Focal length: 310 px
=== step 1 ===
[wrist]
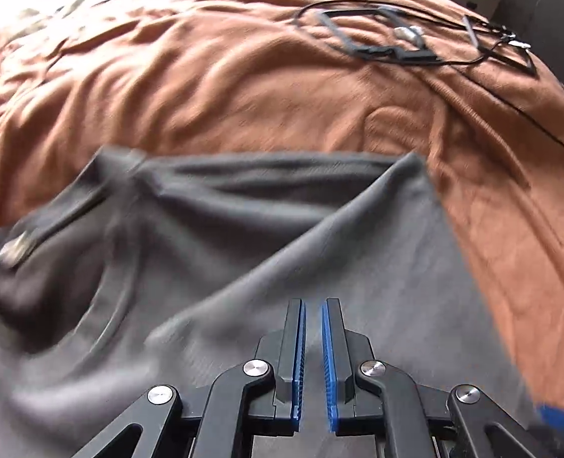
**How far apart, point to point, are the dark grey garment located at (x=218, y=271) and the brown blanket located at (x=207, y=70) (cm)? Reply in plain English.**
A straight line from the dark grey garment located at (x=218, y=271) to the brown blanket located at (x=207, y=70) would be 14.7 cm long.

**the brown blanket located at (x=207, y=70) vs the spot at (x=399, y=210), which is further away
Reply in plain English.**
Comparing the brown blanket located at (x=207, y=70) with the spot at (x=399, y=210), the object at greater depth is the brown blanket located at (x=207, y=70).

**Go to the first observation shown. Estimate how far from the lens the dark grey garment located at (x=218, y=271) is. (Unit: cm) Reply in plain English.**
The range from the camera to the dark grey garment located at (x=218, y=271) is 16.7 cm.

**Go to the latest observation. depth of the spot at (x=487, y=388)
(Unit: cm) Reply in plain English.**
The depth at the spot at (x=487, y=388) is 12.5 cm.

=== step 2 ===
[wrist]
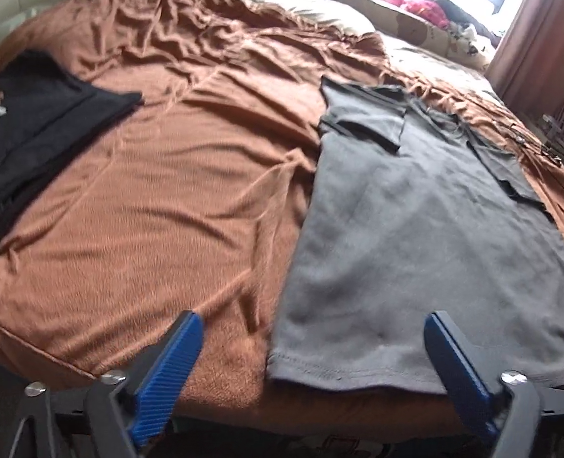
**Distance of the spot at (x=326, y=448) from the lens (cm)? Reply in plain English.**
Measured from the camera, the spot at (x=326, y=448) is 31.4 cm away.

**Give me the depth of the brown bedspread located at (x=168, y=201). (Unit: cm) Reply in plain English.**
Measured from the camera, the brown bedspread located at (x=168, y=201) is 29.0 cm away.

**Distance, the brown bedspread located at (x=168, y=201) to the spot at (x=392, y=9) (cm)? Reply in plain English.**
distance from the brown bedspread located at (x=168, y=201) to the spot at (x=392, y=9) is roughly 174.0 cm

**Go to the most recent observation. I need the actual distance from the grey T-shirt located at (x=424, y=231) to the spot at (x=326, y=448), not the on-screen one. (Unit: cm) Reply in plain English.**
Between the grey T-shirt located at (x=424, y=231) and the spot at (x=326, y=448), the distance is 29.9 cm.

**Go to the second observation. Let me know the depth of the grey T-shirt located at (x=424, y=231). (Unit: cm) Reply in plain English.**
The range from the camera to the grey T-shirt located at (x=424, y=231) is 33.9 cm.

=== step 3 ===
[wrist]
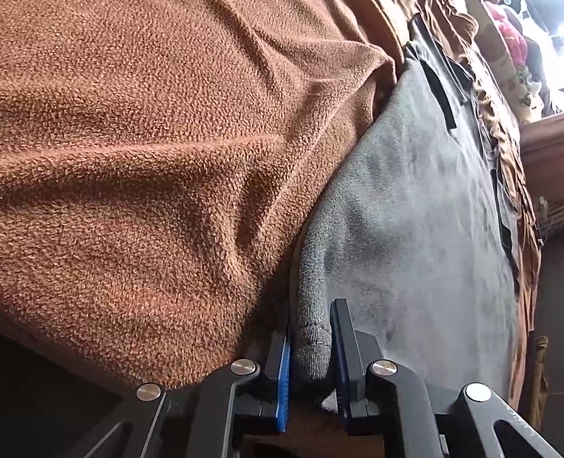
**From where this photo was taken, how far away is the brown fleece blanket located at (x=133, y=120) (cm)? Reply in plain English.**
From the viewpoint of this photo, the brown fleece blanket located at (x=133, y=120) is 9.0 cm away.

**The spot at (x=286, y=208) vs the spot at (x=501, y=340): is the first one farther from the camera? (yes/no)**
no

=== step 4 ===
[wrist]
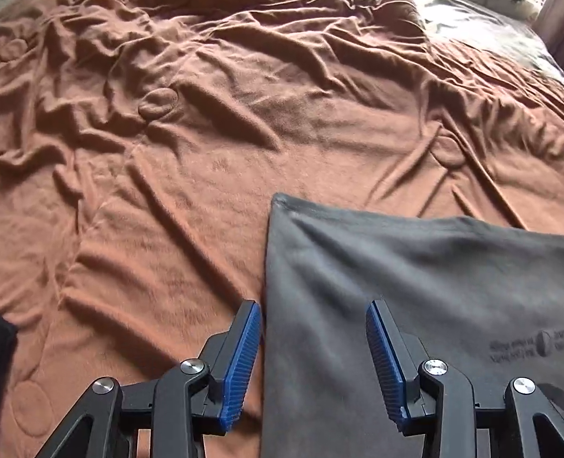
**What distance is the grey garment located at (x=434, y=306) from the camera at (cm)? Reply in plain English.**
Seen from the camera, the grey garment located at (x=434, y=306) lies at a depth of 24.6 cm.

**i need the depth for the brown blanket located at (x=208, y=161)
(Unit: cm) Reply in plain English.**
The range from the camera to the brown blanket located at (x=208, y=161) is 32.9 cm.

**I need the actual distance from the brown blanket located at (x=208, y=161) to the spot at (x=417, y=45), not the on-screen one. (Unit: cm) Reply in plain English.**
The Euclidean distance from the brown blanket located at (x=208, y=161) to the spot at (x=417, y=45) measures 41.2 cm.

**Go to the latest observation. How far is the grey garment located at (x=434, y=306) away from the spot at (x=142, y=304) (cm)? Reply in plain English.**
The segment joining the grey garment located at (x=434, y=306) and the spot at (x=142, y=304) has a length of 25.4 cm.

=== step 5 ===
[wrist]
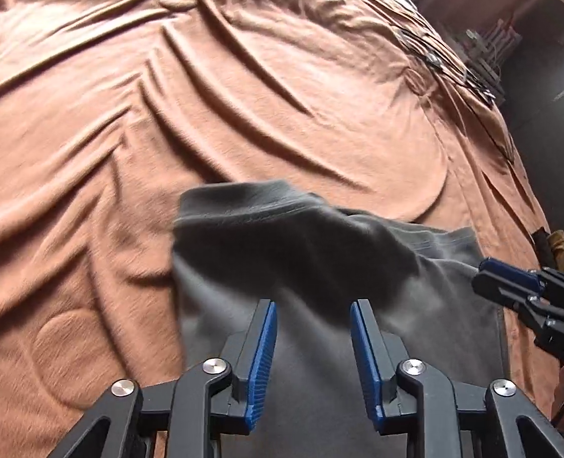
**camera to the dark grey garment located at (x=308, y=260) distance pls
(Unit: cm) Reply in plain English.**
The dark grey garment located at (x=308, y=260) has a depth from the camera of 16.8 cm.

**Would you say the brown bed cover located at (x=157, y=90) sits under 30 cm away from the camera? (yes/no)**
yes

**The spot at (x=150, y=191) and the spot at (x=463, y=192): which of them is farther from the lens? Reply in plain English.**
As for the spot at (x=150, y=191) and the spot at (x=463, y=192), the farther away is the spot at (x=463, y=192).

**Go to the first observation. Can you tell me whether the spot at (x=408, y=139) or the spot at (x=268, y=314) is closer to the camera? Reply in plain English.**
Comparing the spot at (x=408, y=139) with the spot at (x=268, y=314), the nearer to the camera is the spot at (x=268, y=314).

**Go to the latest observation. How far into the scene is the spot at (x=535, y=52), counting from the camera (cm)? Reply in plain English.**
Relative to the camera, the spot at (x=535, y=52) sits at a depth of 105.8 cm.

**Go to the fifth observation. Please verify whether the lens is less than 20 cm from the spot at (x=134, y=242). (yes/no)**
yes

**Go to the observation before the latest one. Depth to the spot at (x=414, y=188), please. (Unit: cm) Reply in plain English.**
The depth of the spot at (x=414, y=188) is 33.2 cm.

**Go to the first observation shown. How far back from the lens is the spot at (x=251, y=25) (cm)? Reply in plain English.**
Seen from the camera, the spot at (x=251, y=25) lies at a depth of 22.1 cm.

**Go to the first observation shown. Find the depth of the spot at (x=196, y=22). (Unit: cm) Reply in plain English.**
The estimated depth of the spot at (x=196, y=22) from the camera is 22.2 cm.

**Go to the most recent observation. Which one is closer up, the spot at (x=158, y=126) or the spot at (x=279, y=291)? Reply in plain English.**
Between the spot at (x=158, y=126) and the spot at (x=279, y=291), the one closer to the camera is the spot at (x=279, y=291).

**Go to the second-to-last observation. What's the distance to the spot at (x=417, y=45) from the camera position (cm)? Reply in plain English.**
The spot at (x=417, y=45) is at a depth of 43.3 cm.

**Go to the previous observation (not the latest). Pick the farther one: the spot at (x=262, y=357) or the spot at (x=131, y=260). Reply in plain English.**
Between the spot at (x=262, y=357) and the spot at (x=131, y=260), the one lying at greater depth is the spot at (x=131, y=260).

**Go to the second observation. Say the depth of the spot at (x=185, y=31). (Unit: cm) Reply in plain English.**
The z-distance from the camera to the spot at (x=185, y=31) is 61.4 cm.

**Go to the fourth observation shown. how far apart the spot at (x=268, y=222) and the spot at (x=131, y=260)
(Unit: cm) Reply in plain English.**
Going straight from the spot at (x=268, y=222) to the spot at (x=131, y=260) covers 13.5 cm.

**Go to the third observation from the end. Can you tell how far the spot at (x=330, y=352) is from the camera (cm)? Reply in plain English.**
The spot at (x=330, y=352) lies at roughly 9.3 cm from the camera.

